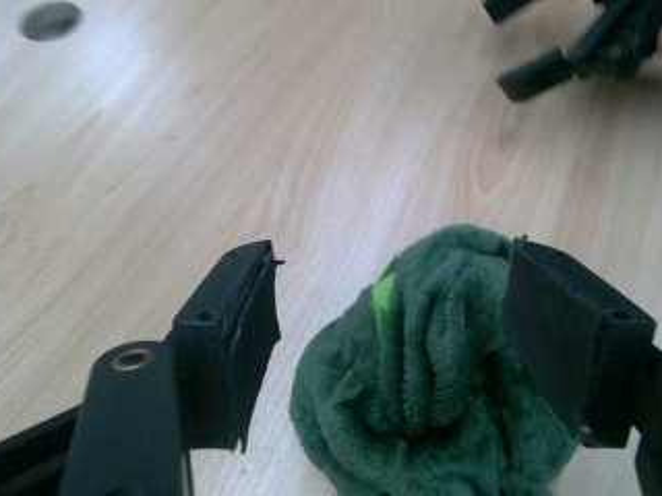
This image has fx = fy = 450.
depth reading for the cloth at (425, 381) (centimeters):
15.8
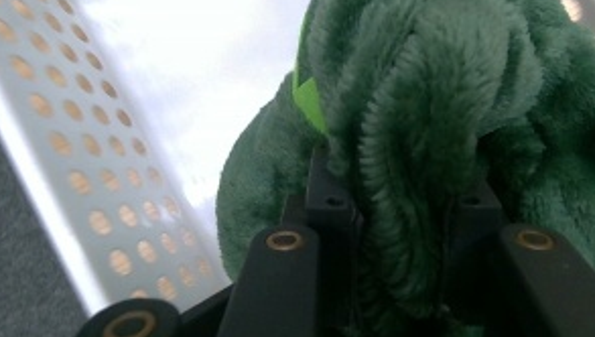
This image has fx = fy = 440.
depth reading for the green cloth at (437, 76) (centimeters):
7.3
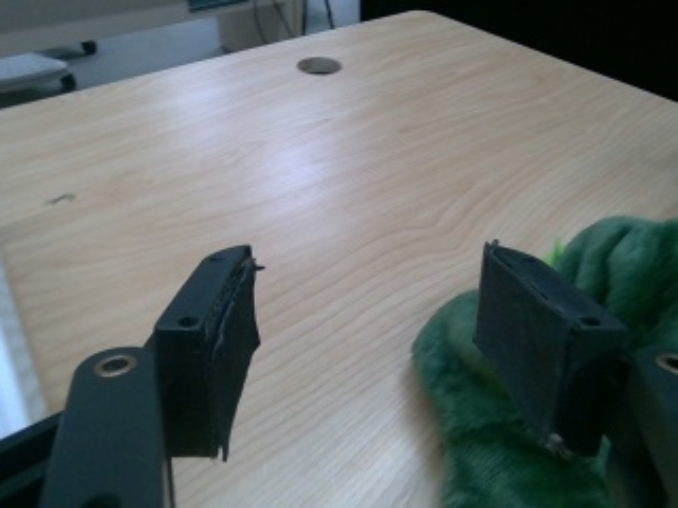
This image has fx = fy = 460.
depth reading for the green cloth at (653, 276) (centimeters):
16.0
